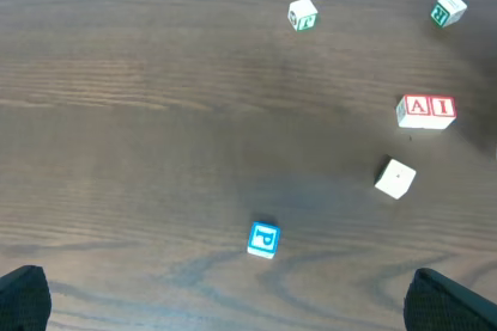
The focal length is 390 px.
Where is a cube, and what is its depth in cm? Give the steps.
Location: (304, 13)
Opposite edges: (298, 0), (307, 29)
Apparent size = √((307 - 298)² + (29 - 0)²) = 30 px
Physical size ≈ 4.2 cm
Depth = focal length × physical size / apparent size = 390 × 4.2 / 30 = 54.6 cm
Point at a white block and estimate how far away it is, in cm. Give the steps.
Location: (394, 179)
Opposite edges: (388, 193), (403, 164)
Apparent size = √((403 - 388)² + (193 - 164)²) = 33 px
Physical size ≈ 3.7 cm
Depth = focal length × physical size / apparent size = 390 × 3.7 / 33 = 43.7 cm
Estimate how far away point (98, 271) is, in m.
0.441
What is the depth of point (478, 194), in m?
0.460
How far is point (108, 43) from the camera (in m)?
0.580
